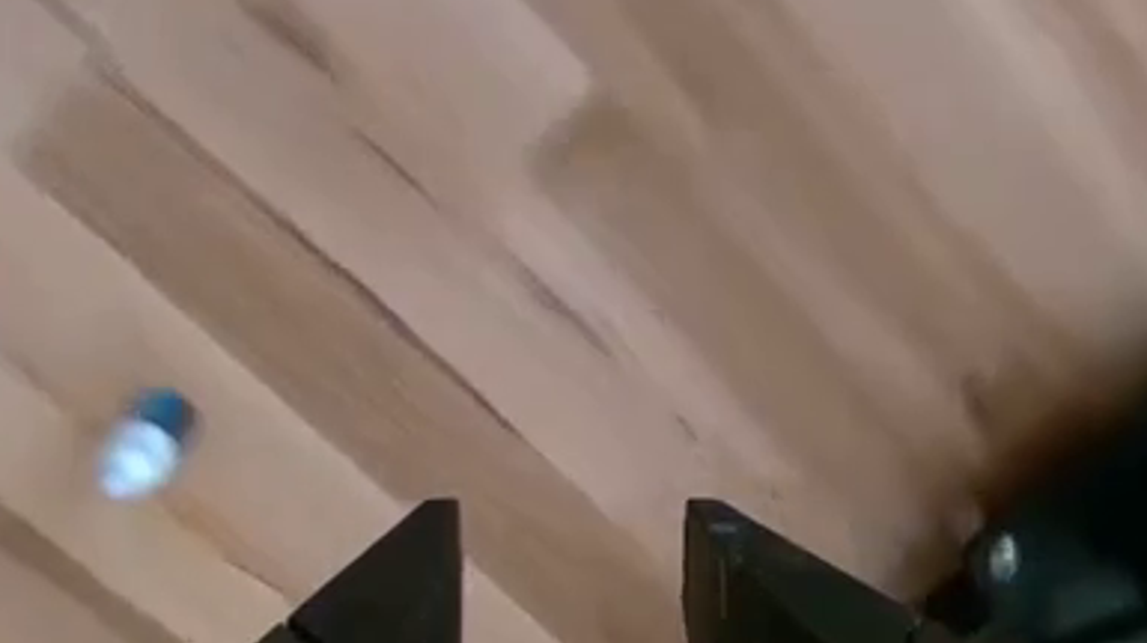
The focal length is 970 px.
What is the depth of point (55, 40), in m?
0.256
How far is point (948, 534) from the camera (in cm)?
31.2
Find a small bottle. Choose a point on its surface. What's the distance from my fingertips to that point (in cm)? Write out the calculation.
Where the fingertips would meet: at (583, 537), depth ≈ 10.9 cm
Small bottle: at (147, 445), depth ≈ 26.3 cm
Ahead = object depth - fingertip depth = 26.3 - 10.9 = 15.4 cm
Right of the fingertips ≈ -10.4 cm
Down from the fingertips ≈ 0.1 cm
Total distance = sqrt(ahead^2 + right^2 + down^2) = sqrt(15.4^2 + (-10.4)^2 + 0.1^2) = 18.6 cm
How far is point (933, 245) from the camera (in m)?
0.282
